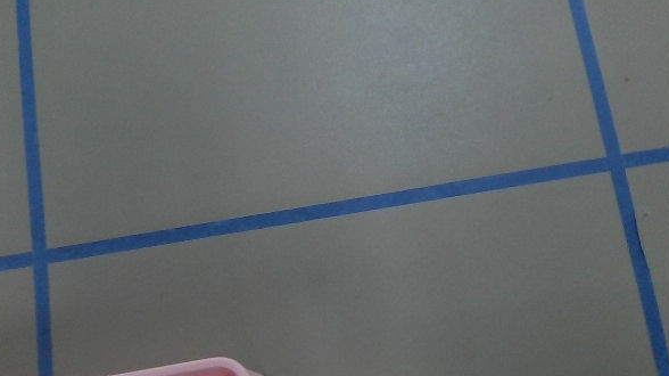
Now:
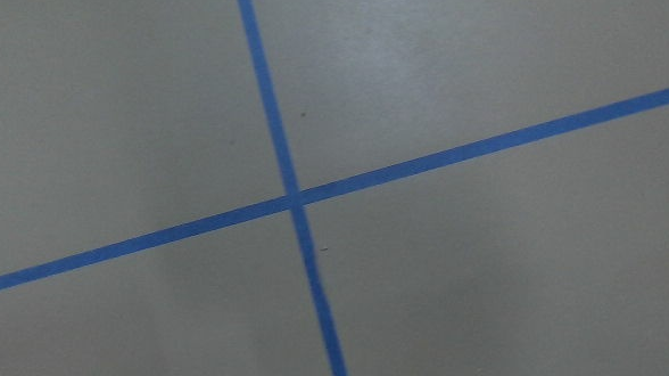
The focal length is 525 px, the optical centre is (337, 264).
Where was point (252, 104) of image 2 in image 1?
[572, 62]
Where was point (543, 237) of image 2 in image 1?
out of view
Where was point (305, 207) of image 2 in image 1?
[627, 171]
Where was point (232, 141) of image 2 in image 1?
[550, 97]
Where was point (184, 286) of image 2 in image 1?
[493, 238]
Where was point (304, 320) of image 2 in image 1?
[623, 285]
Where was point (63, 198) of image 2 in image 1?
[359, 134]
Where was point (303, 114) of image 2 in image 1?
[626, 79]
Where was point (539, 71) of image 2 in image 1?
out of view
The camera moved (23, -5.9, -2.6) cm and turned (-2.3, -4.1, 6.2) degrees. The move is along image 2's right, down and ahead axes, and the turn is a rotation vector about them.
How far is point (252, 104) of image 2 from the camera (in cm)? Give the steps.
Match in image 1: (572, 62)
Lens distortion: small
With the camera's turn undone = (572, 62) rotated by (2.3, 4.1, -6.2) degrees = (597, 2)
Parallax in x = 597 - 252 = 345 px
Pixels from centre = 597 - 337 = 260 px
Depth = (focal length × move right - pixels from centre × move ahead) / parallax = (525 × 23 - 260 × (-2.6)) / 345 = (12075 - (-676)) / 345 = 12751 / 345 = 37.0 cm
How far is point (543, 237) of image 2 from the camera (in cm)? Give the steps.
Match in image 1: out of view, so can't triangulate
Estimated depth ≈ 33.4 cm
